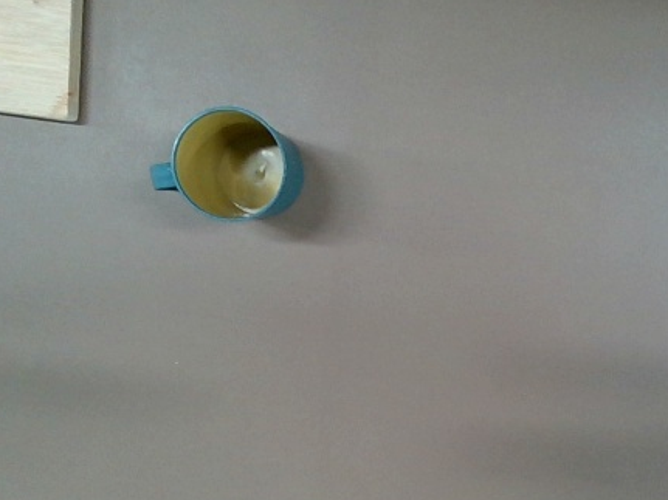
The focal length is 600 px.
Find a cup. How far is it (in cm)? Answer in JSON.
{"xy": [236, 167], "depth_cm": 51.8}
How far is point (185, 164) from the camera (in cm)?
44.3
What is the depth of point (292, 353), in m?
0.548
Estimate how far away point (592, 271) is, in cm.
53.0
